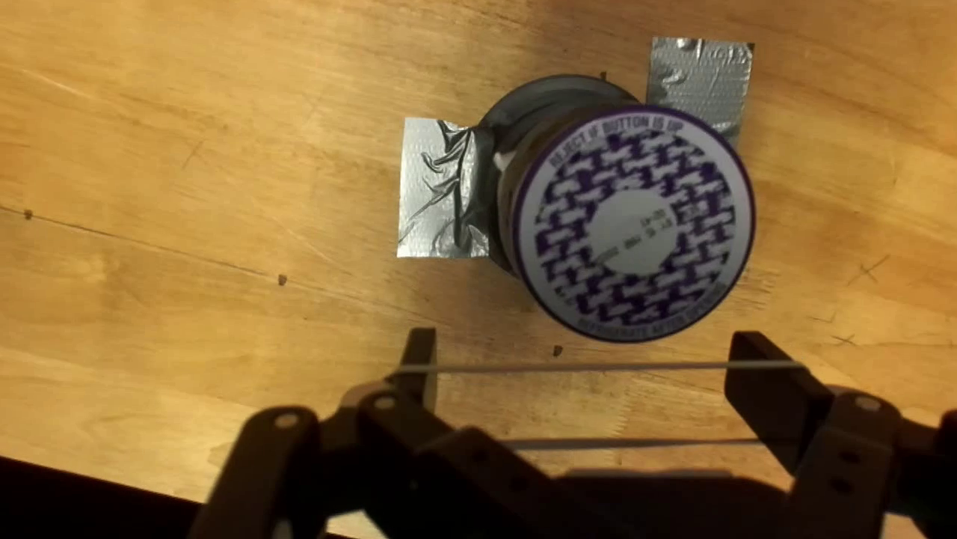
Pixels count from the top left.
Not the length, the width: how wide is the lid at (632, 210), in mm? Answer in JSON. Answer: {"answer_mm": 63}
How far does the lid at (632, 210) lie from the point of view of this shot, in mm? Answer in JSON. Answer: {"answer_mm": 144}
